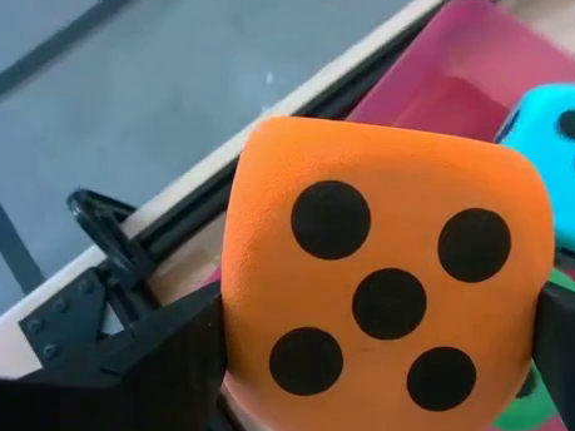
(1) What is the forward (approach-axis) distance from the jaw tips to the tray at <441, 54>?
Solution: 0.209 metres
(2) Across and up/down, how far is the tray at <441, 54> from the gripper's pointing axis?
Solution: right by 0.057 metres, up by 0.068 metres
